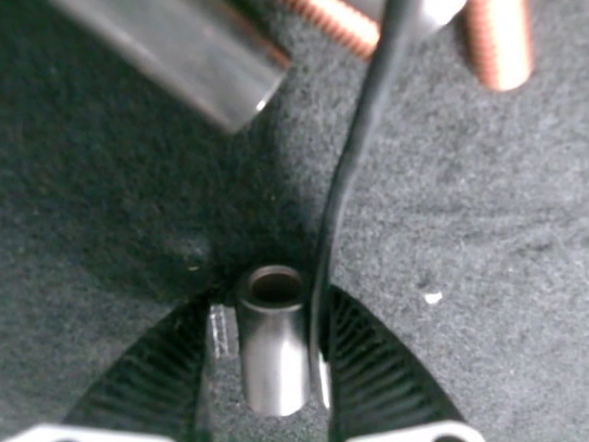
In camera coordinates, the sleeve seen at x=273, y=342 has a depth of 11.8 cm.
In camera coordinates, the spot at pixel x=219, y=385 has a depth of 16.5 cm.
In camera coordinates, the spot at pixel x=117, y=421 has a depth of 8.2 cm.
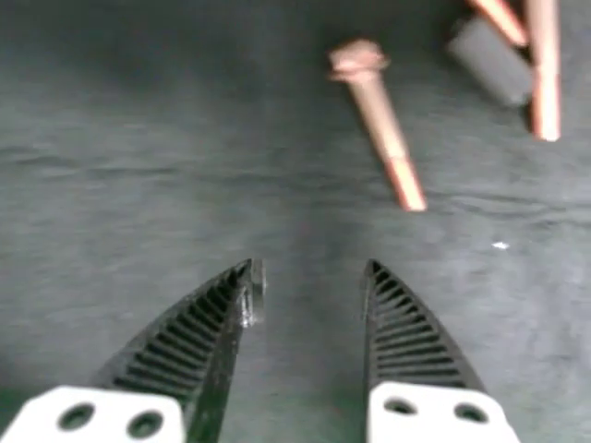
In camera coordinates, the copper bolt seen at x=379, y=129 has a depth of 17.2 cm.
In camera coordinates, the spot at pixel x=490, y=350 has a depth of 22.2 cm.
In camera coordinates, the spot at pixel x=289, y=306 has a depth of 21.1 cm.
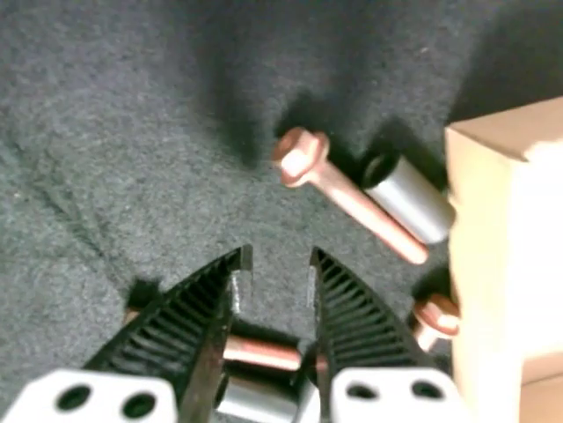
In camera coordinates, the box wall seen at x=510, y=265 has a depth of 12.2 cm.
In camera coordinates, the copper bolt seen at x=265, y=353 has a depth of 17.0 cm.
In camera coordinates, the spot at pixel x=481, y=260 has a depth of 14.0 cm.
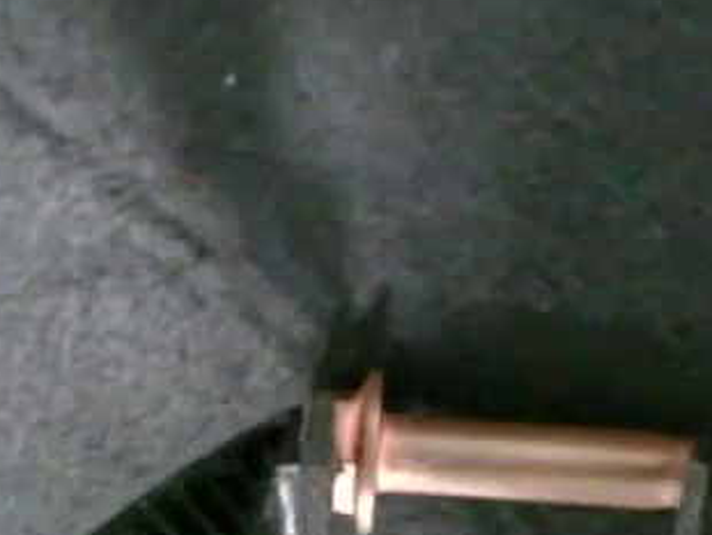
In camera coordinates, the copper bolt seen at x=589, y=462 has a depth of 12.7 cm.
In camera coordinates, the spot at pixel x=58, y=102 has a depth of 12.3 cm.
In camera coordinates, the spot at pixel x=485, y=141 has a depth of 11.8 cm.
